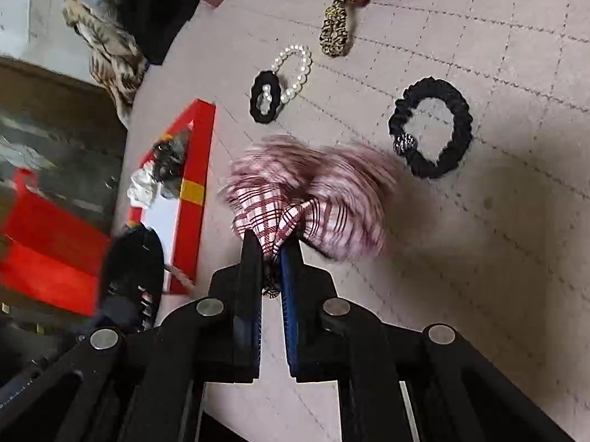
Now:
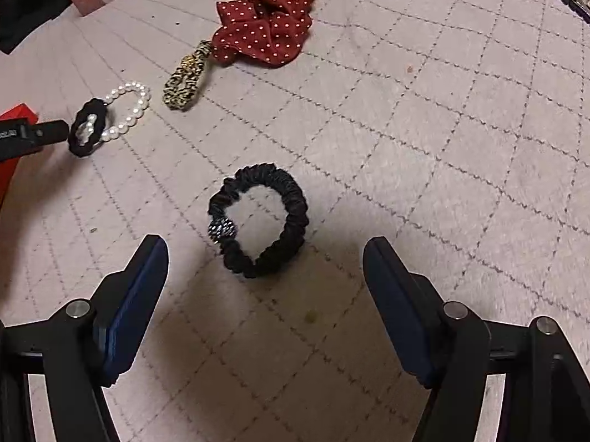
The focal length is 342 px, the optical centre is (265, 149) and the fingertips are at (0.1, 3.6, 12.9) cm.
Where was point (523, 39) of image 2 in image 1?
out of view
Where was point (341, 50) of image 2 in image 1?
out of view
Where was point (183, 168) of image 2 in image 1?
[360, 103]
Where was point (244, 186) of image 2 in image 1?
[413, 102]
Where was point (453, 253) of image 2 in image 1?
out of view
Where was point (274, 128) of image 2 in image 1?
[423, 46]
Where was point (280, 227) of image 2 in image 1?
[450, 129]
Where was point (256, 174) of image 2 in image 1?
[420, 90]
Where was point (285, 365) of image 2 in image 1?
[474, 250]
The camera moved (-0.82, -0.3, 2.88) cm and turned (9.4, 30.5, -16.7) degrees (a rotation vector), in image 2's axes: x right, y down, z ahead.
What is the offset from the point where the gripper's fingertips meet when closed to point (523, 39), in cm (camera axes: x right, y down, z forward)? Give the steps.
Match in image 1: out of view, so can't triangulate
Depth ≈ 16.4 cm
Right of the camera ≈ 16.5 cm
Down from the camera ≈ -7.1 cm
Offset = (right, down, depth) - fingertips = (16.5, -7.1, 16.4) - (0.1, 3.6, 12.9) = (16.4, -10.7, 3.5) cm
Would the fingertips close on that exact spot? no
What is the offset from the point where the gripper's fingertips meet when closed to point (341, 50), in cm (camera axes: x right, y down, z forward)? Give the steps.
Match in image 1: out of view, so can't triangulate
Depth ≈ 21.9 cm
Right of the camera ≈ 5.1 cm
Down from the camera ≈ -6.7 cm
Offset = (right, down, depth) - fingertips = (5.1, -6.7, 21.9) - (0.1, 3.6, 12.9) = (5.0, -10.3, 9.0) cm
Would the fingertips close on that exact spot? no
